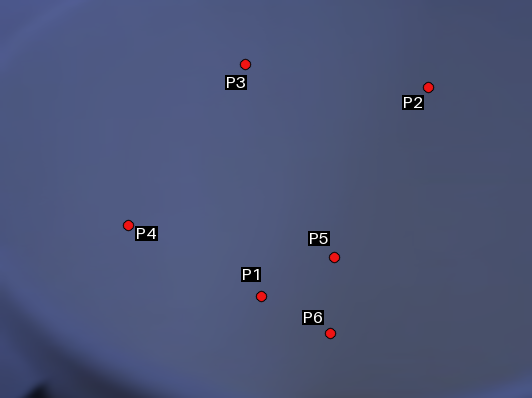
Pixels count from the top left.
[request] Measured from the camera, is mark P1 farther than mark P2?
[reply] Yes.
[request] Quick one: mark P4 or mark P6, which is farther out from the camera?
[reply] It would be mark P6.
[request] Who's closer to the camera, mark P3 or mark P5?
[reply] It's mark P3.
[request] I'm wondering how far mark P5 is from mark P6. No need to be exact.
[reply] roughly 17 mm
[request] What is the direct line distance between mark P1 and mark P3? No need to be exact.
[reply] Approximately 43 mm.
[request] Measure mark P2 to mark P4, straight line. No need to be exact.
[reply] I get 45 mm.
